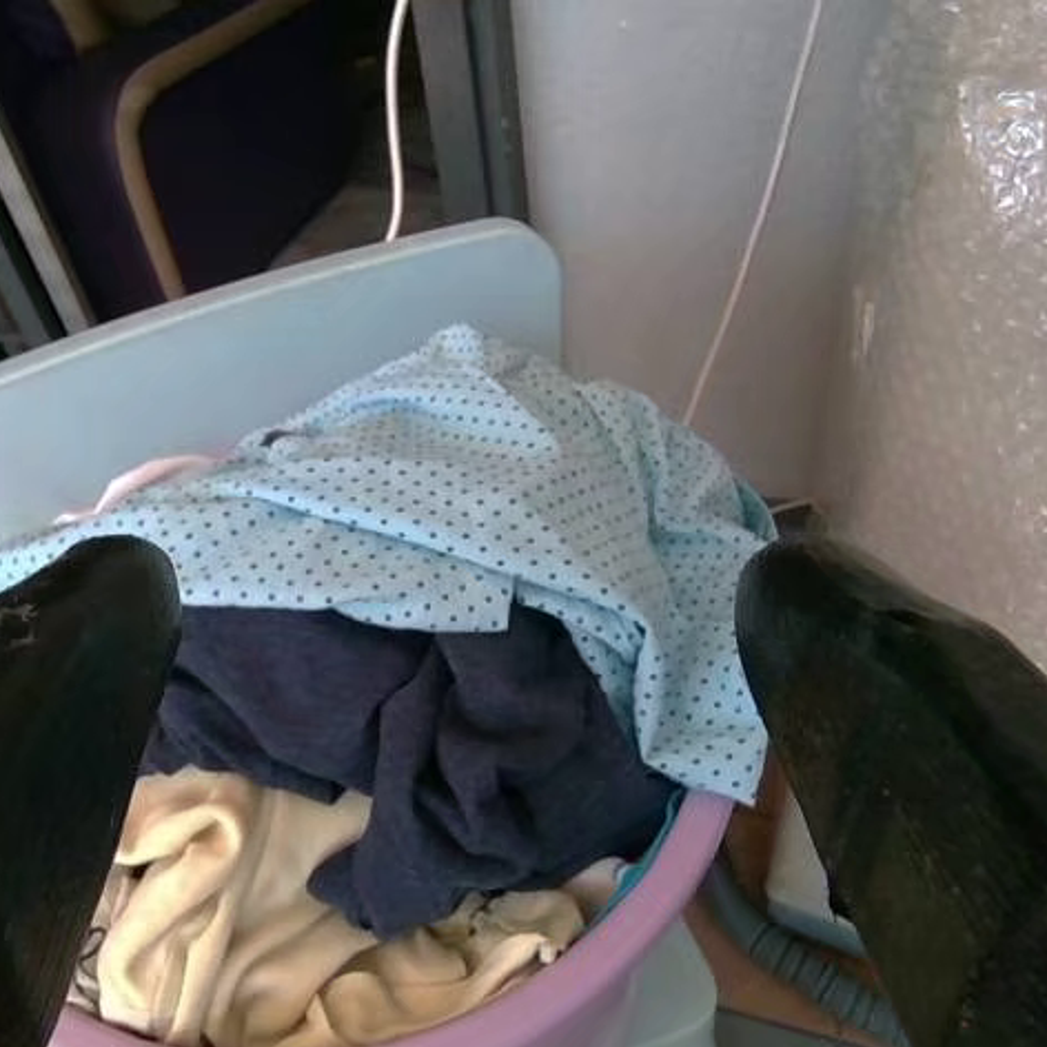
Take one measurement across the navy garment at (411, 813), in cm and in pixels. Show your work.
Real size ~ 9.1 cm
Edges: (410, 633), (412, 929)
Apparent size = sqrt((412 - 410)**2 + (929 - 633)**2) = 296 px
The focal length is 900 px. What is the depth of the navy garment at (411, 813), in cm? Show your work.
Depth = focal length * real size / apparent size = 900 * 9.1 / 296 = 27.7 cm
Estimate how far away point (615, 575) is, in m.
0.29
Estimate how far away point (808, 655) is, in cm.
8.6
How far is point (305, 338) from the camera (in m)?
0.52
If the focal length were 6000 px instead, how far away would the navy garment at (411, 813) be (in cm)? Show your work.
Depth = focal length * real size / apparent size = 6000 * 9.1 / 296 = 184.5 cm
